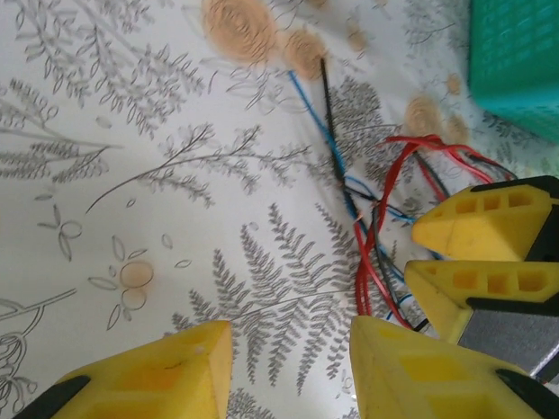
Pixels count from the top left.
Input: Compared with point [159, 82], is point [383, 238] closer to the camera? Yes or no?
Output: No.
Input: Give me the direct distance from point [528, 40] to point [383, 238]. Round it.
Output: About 0.17 m.
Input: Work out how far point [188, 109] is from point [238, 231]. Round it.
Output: About 0.06 m.
